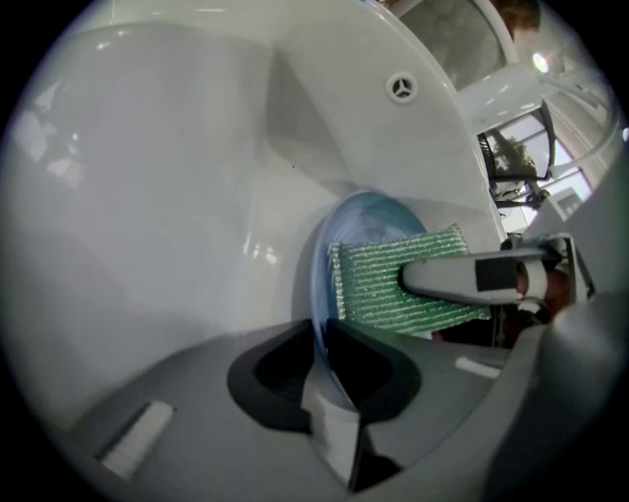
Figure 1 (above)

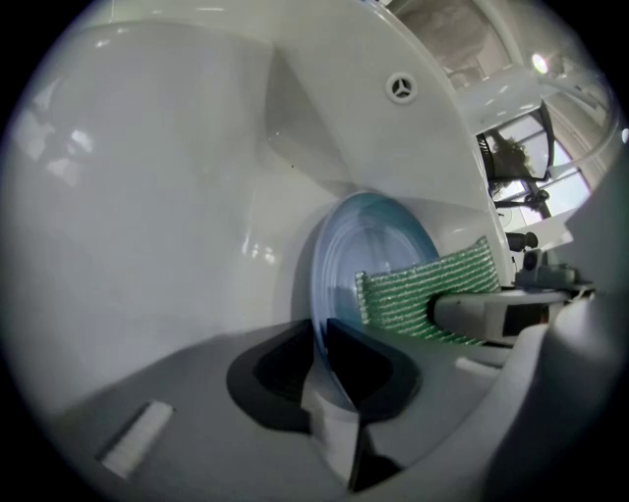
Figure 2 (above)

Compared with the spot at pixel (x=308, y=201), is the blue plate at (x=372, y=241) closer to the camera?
no
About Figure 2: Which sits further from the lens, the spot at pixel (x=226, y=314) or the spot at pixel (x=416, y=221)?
spot at pixel (x=416, y=221)
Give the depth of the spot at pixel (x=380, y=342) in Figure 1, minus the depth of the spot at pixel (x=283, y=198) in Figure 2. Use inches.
-2.1
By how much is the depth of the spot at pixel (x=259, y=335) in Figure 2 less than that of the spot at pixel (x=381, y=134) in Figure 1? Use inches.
1.0
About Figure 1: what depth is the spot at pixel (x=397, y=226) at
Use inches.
7.6
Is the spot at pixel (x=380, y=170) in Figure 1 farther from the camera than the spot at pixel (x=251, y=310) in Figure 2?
yes
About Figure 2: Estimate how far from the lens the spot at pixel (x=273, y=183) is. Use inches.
4.4
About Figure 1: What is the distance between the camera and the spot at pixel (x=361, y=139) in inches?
4.5
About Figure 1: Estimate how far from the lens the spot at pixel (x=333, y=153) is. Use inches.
5.0
